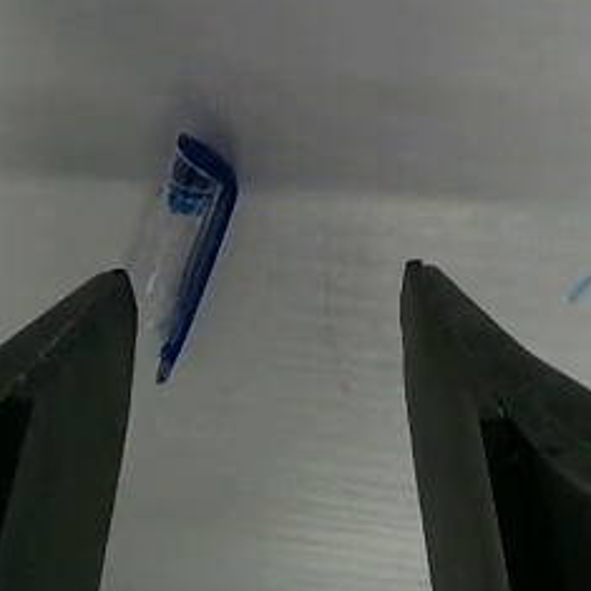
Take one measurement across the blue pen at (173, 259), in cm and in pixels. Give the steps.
Physical span ≈ 1.3 cm
Opposite edges: (143, 248), (209, 272)
Span in pixels = √((209 - 143)² + (272 - 248)²) = 70 px
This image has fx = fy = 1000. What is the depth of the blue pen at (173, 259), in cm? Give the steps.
Distance = focal length · physical span / span in pixels = 1000 · 1.3 / 70 = 18.6 cm
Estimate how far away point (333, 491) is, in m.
0.20
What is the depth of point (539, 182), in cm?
16.7
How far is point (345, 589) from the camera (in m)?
0.21
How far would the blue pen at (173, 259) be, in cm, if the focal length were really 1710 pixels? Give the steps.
Distance = focal length · physical span / span in pixels = 1710 · 1.3 / 70 = 31.8 cm
